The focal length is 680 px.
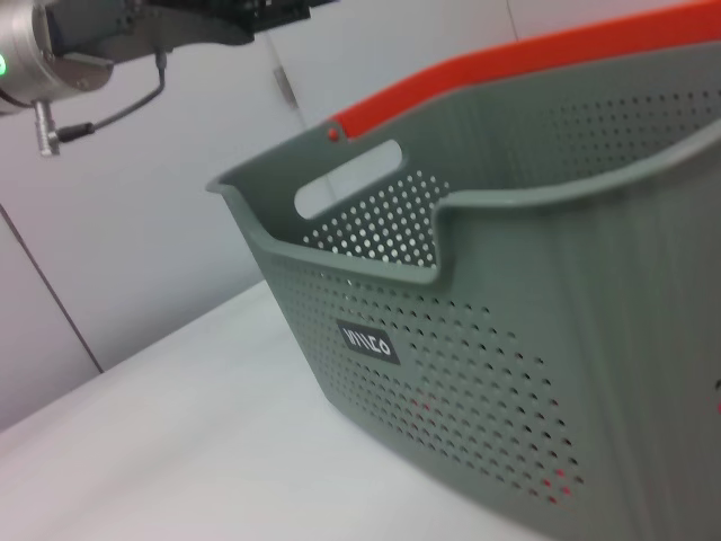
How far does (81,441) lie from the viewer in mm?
642

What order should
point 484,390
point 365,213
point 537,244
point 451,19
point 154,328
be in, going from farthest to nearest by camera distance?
point 154,328, point 451,19, point 365,213, point 484,390, point 537,244

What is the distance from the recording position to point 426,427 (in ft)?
1.24

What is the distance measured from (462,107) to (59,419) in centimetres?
50.8

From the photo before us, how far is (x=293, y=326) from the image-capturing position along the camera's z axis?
0.48 metres

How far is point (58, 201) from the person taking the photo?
2.564 feet

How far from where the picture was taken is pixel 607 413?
26.0 cm

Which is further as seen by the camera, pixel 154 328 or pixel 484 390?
pixel 154 328

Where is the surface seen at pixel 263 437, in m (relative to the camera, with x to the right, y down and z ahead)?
(-0.081, 0.127, 0.531)

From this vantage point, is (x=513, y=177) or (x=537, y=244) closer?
(x=537, y=244)

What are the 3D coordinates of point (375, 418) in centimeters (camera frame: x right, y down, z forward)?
(0.5, 9.3, 43.9)

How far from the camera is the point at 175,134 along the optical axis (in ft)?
2.69

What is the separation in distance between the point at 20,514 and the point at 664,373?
0.53m

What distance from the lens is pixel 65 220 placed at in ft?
2.59

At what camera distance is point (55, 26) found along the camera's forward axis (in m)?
0.43

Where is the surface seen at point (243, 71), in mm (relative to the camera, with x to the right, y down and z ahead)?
(-151, -247, 836)

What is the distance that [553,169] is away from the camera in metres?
0.54

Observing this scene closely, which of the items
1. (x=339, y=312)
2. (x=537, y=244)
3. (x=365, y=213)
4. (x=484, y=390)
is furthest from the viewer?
(x=365, y=213)

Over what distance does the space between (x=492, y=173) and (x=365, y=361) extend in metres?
0.25

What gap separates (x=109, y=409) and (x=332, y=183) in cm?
40.2

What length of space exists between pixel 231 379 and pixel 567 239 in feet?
1.54

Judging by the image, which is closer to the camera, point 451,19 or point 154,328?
point 451,19

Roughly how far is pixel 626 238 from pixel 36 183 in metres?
0.72
